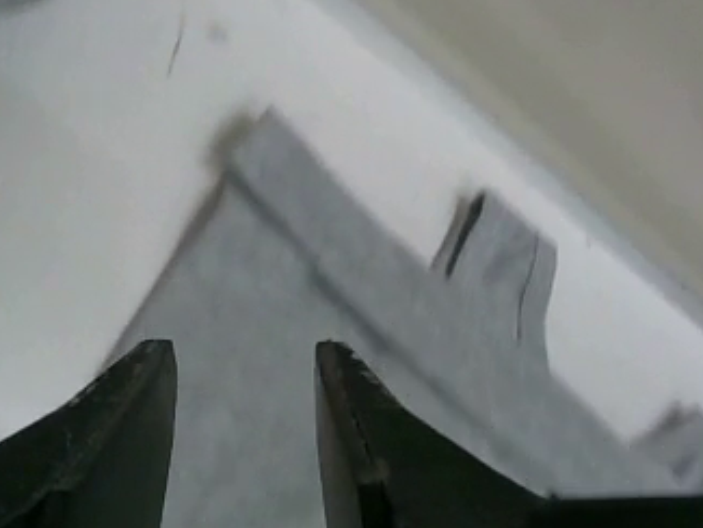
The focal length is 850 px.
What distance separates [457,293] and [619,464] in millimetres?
117

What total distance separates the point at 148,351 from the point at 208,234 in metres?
0.15

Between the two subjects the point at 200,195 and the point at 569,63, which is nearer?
the point at 200,195

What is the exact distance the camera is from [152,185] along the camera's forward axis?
0.28m

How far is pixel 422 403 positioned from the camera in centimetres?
32.9

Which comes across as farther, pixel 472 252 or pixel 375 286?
pixel 472 252

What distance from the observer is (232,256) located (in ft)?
0.96

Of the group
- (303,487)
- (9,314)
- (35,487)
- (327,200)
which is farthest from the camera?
(327,200)

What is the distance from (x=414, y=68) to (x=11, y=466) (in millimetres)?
317

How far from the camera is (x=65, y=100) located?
0.876 feet

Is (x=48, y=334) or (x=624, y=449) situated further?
(x=624, y=449)

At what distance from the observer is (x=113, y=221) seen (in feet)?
0.88

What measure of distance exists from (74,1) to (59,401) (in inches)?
5.32

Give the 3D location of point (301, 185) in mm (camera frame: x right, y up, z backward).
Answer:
(-19, 29, -316)

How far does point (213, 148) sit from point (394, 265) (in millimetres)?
86

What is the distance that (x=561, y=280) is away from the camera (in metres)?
0.40

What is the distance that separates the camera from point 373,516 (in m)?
0.07

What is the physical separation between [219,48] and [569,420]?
21.7cm

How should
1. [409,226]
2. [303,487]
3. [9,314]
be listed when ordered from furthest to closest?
1. [409,226]
2. [303,487]
3. [9,314]

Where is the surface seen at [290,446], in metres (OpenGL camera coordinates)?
(-0.021, -0.063, -0.288)

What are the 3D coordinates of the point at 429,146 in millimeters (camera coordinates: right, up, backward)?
(33, 51, -370)

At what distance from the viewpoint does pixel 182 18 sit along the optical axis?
0.998 ft

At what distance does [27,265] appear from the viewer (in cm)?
24.5
